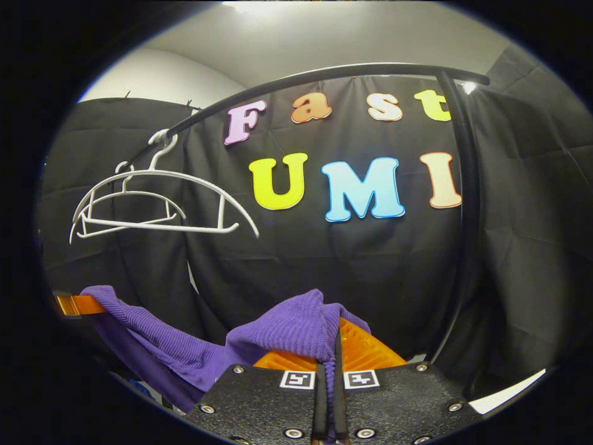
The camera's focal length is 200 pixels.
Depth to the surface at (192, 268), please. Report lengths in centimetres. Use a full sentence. The distance between the lens and the surface at (192, 268) is 111.5 centimetres.
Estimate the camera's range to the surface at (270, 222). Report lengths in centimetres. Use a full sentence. The distance between the lens and the surface at (270, 222) is 95.5 centimetres.
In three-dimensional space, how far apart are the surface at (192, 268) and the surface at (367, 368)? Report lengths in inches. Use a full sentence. The 3D distance between the surface at (192, 268) and the surface at (367, 368) comes to 50.8 inches.
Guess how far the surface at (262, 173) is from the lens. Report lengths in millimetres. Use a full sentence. The estimated depth of the surface at (262, 173) from the camera is 983 millimetres.
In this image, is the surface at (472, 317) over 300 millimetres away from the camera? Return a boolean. True
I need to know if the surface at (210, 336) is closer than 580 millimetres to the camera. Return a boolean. False
